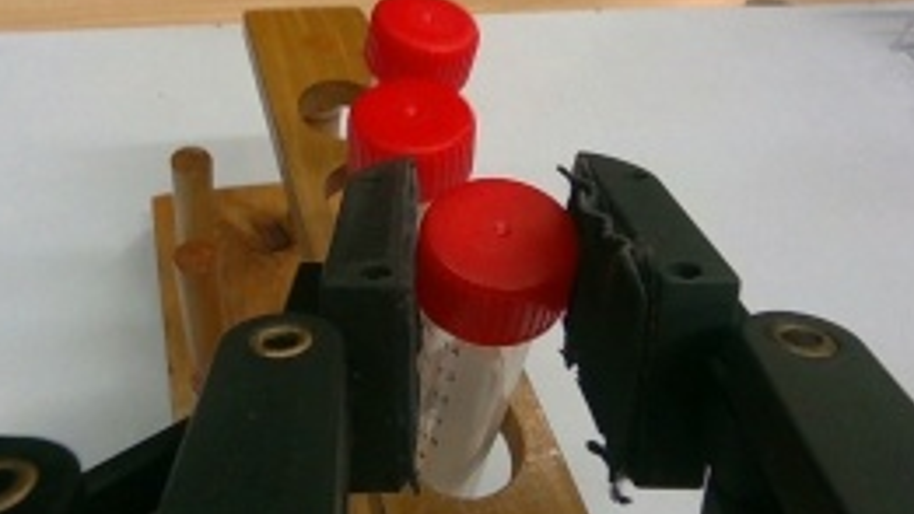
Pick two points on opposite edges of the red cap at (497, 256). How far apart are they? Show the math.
Real span ≈ 2.2 cm
Edges: (497, 180), (497, 344)
Apparent span = 344 − 180 = 164 px
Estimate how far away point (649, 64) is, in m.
0.385
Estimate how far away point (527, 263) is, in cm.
9.0
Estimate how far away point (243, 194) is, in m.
0.259
